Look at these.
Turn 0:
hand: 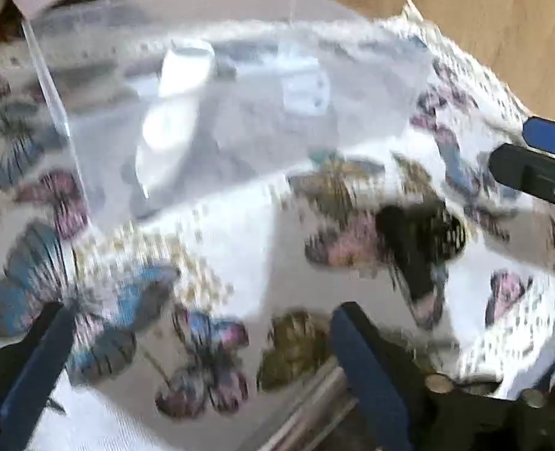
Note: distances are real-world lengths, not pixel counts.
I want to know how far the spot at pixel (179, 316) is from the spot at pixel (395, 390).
11.1 centimeters.
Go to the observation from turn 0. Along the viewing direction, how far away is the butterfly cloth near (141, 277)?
16.7 centimeters.
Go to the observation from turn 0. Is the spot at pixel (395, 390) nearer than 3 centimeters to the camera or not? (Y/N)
N.
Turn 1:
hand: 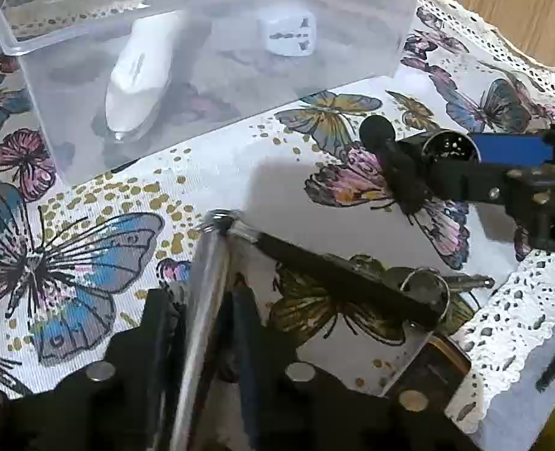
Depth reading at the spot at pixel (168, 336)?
10.1 centimeters.
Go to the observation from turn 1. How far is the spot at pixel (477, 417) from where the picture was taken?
11.0 centimeters.
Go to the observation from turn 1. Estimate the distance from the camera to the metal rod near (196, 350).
10.3 centimeters.
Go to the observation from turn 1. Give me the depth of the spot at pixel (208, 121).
17.7 centimeters.
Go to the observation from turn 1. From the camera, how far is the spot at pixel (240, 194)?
16.2 centimeters.
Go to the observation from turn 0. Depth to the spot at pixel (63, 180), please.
19.2 centimeters.
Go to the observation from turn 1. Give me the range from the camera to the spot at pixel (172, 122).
16.2 centimeters.
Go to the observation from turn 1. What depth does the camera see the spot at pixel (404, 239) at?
16.2 centimeters.
